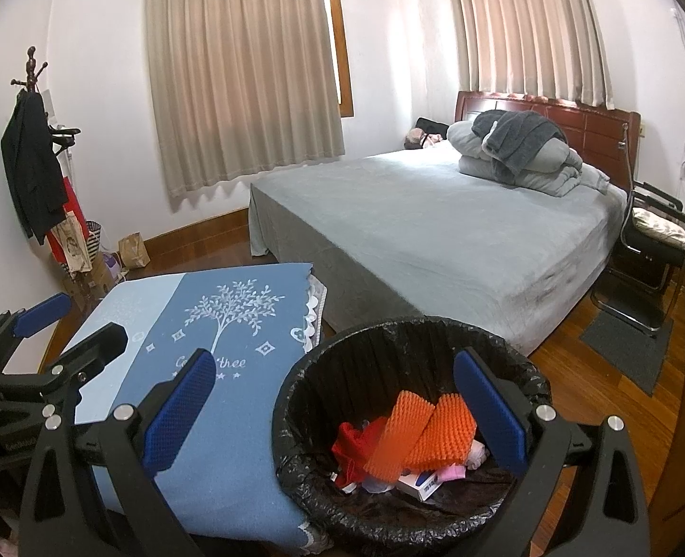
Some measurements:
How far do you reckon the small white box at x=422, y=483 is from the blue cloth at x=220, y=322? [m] 0.435 m
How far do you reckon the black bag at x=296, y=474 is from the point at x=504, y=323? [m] 0.547 m
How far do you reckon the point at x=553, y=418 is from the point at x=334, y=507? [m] 0.239 m
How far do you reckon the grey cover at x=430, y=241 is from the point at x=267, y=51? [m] 2.079 m
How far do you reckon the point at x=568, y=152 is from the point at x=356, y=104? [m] 1.961 m
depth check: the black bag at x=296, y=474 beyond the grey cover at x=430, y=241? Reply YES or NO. NO
